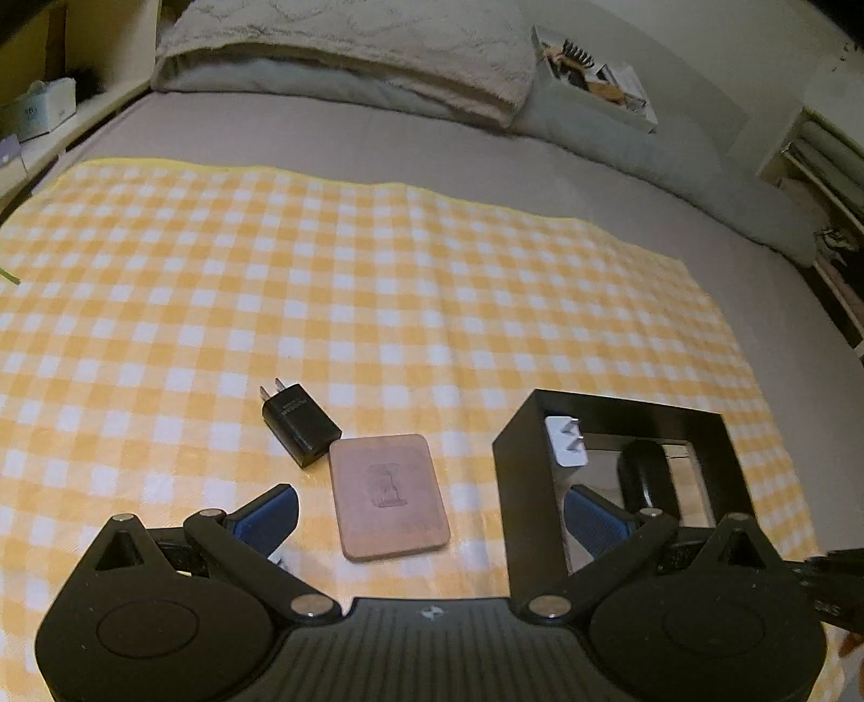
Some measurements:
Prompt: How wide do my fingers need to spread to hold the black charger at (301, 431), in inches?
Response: 1.3 in.

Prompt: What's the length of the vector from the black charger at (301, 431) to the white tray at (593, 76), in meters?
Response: 1.041 m.

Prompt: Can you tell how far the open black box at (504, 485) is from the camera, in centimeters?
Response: 26.2 cm.

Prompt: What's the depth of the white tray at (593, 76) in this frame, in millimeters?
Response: 696 mm.

